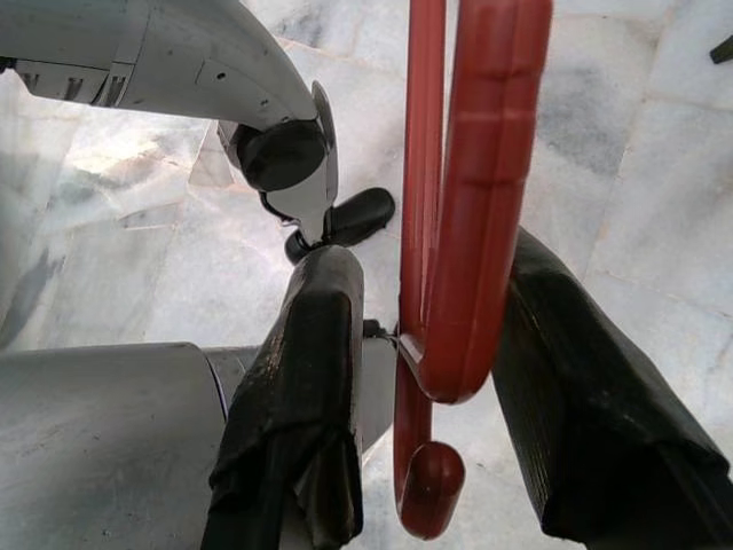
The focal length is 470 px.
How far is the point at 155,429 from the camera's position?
0.14m

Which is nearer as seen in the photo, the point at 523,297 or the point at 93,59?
the point at 523,297

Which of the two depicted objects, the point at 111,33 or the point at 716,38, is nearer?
the point at 111,33

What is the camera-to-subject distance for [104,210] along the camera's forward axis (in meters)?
0.89

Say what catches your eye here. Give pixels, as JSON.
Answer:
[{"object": "red bars", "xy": [465, 205]}]

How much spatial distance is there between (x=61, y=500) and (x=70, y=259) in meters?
0.94

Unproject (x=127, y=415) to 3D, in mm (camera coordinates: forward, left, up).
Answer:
(139, 73, -44)

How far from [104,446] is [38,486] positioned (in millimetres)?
17

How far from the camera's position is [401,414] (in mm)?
99

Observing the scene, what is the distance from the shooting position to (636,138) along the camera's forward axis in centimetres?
64.9

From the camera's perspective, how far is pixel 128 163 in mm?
888

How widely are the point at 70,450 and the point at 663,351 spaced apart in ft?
2.20

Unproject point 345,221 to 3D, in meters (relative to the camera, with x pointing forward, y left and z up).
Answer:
(0.692, 0.033, 0.075)

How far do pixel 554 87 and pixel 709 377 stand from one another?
1.490 feet

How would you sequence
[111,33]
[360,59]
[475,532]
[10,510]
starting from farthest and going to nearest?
[360,59] → [475,532] → [111,33] → [10,510]

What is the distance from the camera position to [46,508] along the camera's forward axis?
11.3cm

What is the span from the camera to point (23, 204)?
3.132 feet

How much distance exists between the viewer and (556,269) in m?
0.07
